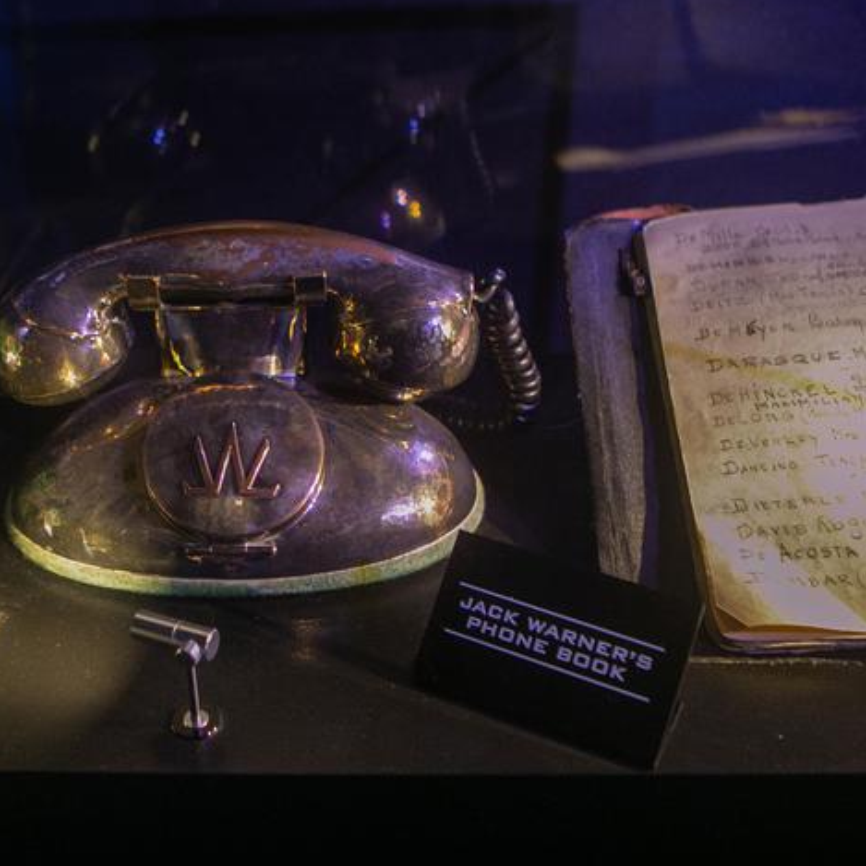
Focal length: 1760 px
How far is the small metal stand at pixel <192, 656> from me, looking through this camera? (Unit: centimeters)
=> Its depth is about 69.9cm.
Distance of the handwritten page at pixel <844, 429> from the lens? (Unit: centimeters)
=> The camera is 76.7cm from the handwritten page at pixel <844, 429>.
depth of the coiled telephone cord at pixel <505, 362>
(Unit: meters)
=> Somewhere near 0.866m.
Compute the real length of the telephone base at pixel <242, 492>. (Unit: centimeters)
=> It comes to about 21.2cm.
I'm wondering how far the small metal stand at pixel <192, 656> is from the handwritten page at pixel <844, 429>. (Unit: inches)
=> Approximately 11.8in.
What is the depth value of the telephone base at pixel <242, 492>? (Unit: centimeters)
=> It's roughly 76.7cm from the lens.
